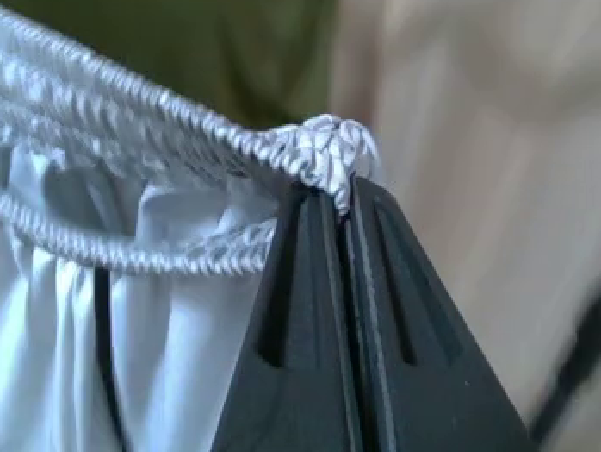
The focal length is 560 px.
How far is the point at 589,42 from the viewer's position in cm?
51.6

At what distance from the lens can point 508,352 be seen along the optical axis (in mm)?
720

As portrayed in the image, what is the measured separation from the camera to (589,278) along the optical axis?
2.053ft

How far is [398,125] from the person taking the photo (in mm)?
643

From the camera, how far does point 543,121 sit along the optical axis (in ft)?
1.874

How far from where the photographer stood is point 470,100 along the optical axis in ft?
1.941

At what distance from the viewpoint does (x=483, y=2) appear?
1.768ft

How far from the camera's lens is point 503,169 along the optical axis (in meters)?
0.614

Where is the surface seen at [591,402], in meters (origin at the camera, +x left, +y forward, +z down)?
(-0.371, 0.716, 0.226)

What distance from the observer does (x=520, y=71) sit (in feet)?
1.824

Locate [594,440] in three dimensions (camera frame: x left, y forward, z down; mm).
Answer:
(-385, 734, 281)

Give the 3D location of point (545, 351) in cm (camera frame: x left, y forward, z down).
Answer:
(-30.3, 69.6, 15.5)
